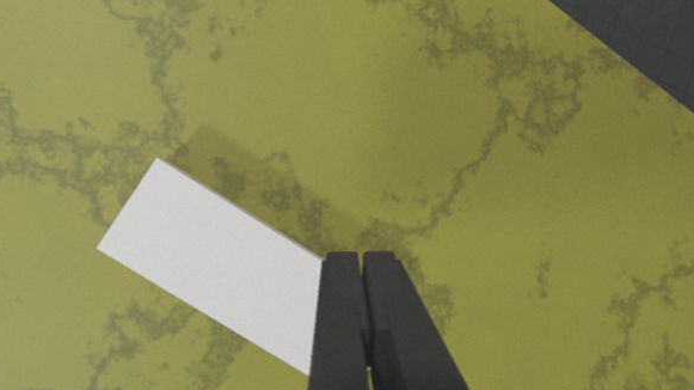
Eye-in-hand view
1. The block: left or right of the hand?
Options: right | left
left
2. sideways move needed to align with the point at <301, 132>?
Left: 0.5 inches
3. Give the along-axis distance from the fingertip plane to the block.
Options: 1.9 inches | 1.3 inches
1.9 inches
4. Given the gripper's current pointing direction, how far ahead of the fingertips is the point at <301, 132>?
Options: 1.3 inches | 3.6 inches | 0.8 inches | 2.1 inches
3.6 inches
